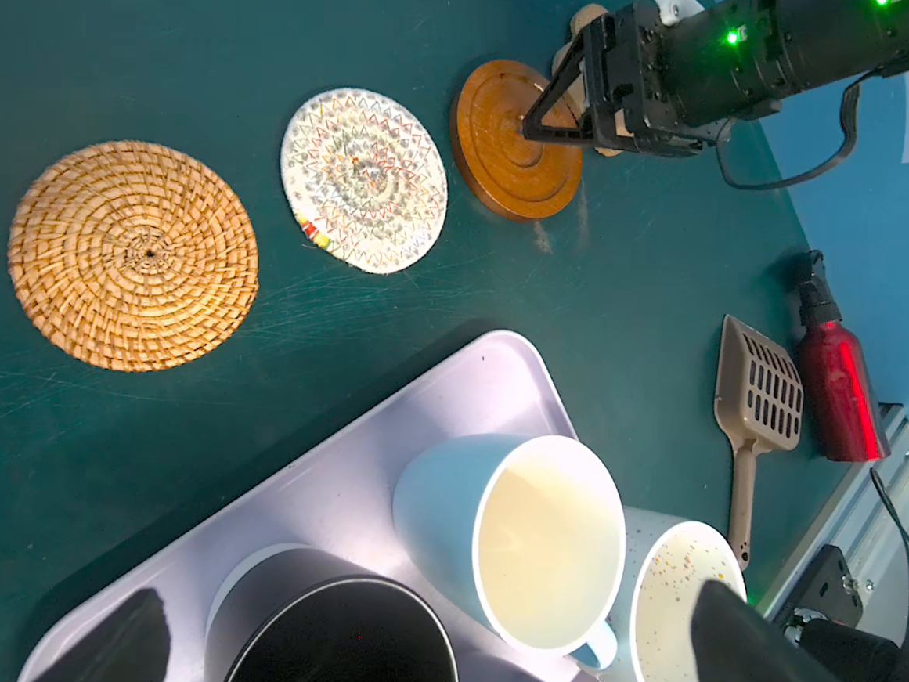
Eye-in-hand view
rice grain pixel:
Not in the image
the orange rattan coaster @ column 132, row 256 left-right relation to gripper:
left
